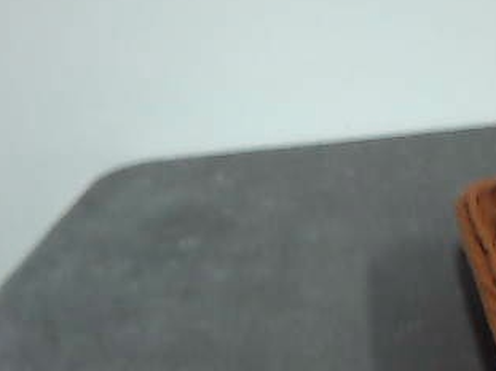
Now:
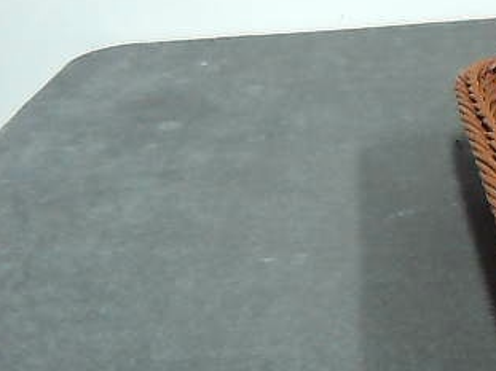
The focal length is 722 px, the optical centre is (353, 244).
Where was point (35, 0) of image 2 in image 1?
[63, 124]
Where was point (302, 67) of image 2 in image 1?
[312, 179]
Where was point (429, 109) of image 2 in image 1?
[433, 219]
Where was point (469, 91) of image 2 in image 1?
[468, 213]
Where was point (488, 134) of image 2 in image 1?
[487, 257]
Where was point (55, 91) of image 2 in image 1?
[80, 209]
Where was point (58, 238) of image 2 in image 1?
[87, 361]
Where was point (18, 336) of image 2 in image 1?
out of view
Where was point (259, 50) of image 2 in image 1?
[271, 162]
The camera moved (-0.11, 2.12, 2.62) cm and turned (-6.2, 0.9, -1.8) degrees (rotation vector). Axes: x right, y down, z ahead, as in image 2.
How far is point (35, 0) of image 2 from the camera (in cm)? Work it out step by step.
Match in image 1: (63, 124)
Lens distortion: small
With the camera's turn undone = (63, 124) rotated by (6.2, -0.9, 1.8) degrees = (48, 31)
Disparity in y = 31 - 0 = 31 px
Pixels from centre = 31 - 244 = -213 px
Depth = (focal length · move down - pixels from centre · move ahead) / disparity = (722 · 2.12 - (-213) · 2.62) / 31 = (1530.64 - (-558.06)) / 31 = 2088.7 / 31 = 67.4 cm
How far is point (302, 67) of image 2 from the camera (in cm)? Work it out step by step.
Match in image 1: (312, 179)
Lens distortion: small
With the camera's turn undone = (312, 179) rotated by (6.2, -0.9, 1.8) degrees = (303, 98)
Disparity in y = 98 - 67 = 31 px
Pixels from centre = 98 - 244 = -146 px
Depth = (focal length · move down - pixels from centre · move ahead) / disparity = (722 · 2.12 - (-146) · 2.62) / 31 = (1530.64 - (-382.52)) / 31 = 1913.16 / 31 = 61.7 cm
